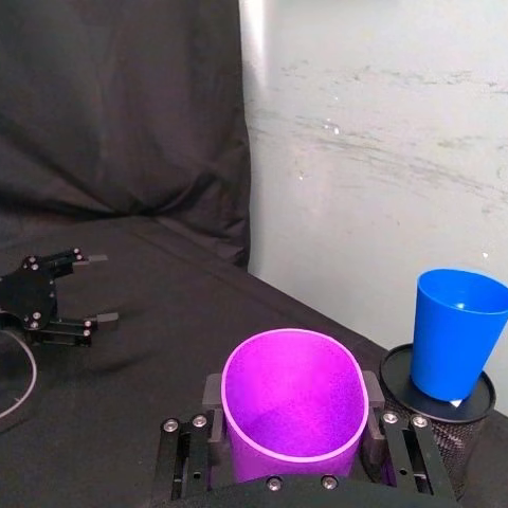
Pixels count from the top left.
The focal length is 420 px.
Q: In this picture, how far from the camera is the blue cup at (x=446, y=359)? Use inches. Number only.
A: 11.1
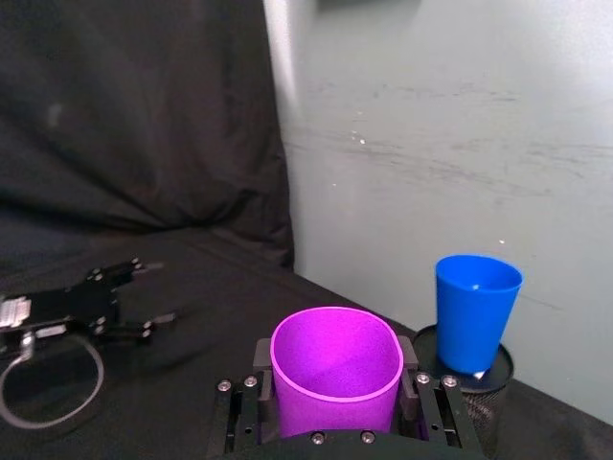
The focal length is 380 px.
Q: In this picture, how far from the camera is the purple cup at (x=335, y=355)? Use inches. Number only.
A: 6.7
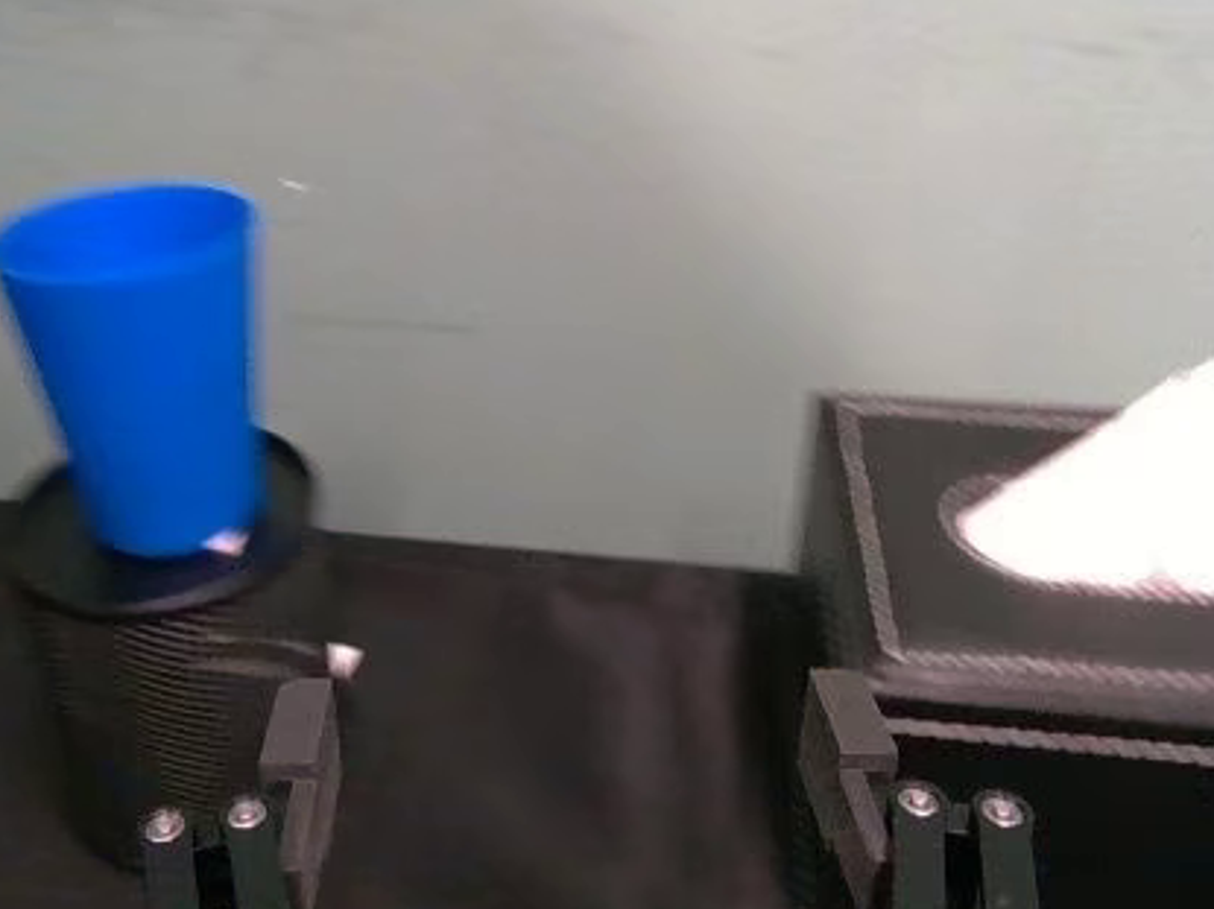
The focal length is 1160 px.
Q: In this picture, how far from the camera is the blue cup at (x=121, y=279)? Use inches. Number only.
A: 9.7
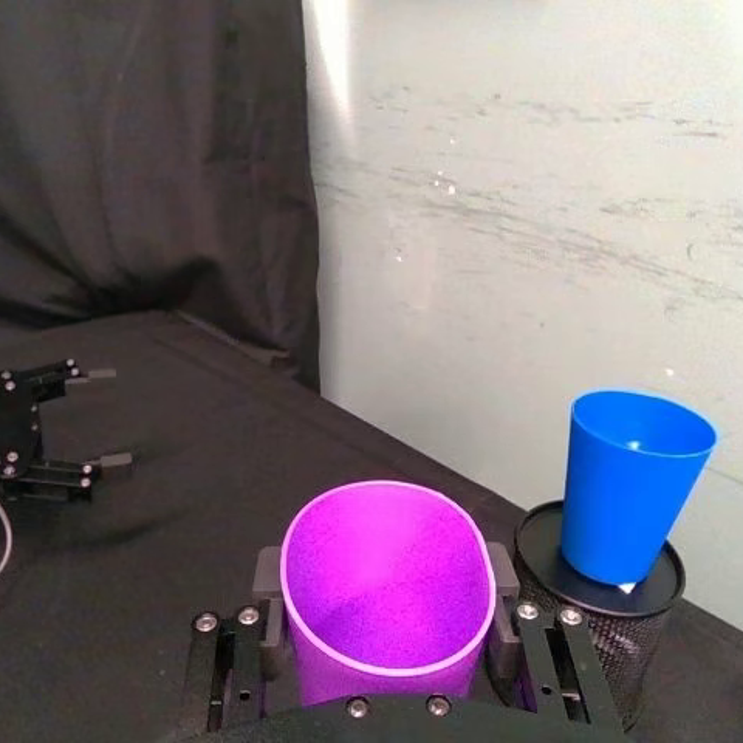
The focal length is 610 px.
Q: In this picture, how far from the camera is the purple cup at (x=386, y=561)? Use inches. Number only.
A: 6.7
